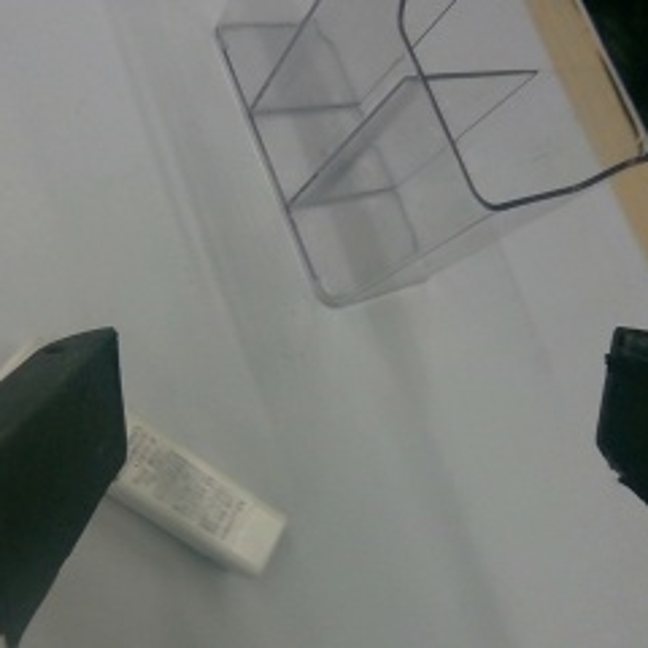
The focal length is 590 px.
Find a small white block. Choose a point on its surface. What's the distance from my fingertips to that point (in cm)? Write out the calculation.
Where the fingertips would meet: at (353, 357), depth: about 11.2 cm
Small white block: at (201, 508), depth: about 16.1 cm
Ahead = object depth - fingertip depth = 16.1 - 11.2 = 4.9 cm
Right of the fingertips: about -3.8 cm
Down from the fingertips: about 4.4 cm
Total distance = sqrt(ahead^2 + right^2 + down^2) = sqrt(4.9^2 + (-3.8)^2 + 4.4^2) = 7.6 cm
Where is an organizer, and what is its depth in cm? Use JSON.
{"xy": [411, 149], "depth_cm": 16.3}
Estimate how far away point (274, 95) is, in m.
0.222
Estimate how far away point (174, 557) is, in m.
0.174
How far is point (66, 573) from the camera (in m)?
0.160
